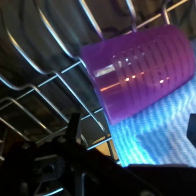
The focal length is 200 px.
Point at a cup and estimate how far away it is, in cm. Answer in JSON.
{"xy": [141, 71], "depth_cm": 15.6}
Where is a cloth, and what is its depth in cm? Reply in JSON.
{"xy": [165, 141], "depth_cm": 18.3}
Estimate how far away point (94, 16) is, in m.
0.199
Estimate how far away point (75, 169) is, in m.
0.094
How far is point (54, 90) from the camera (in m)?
0.240
